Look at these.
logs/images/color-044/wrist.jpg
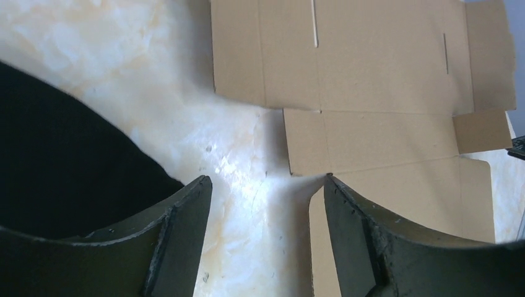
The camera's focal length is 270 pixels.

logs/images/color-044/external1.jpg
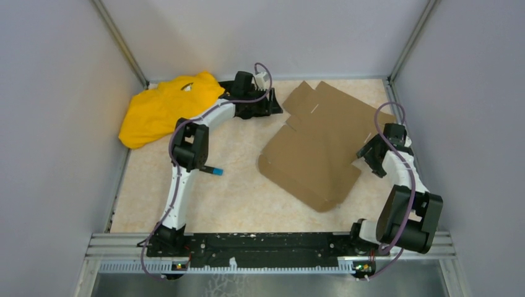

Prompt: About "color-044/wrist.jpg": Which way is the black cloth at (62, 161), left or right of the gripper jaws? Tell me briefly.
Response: My answer: left.

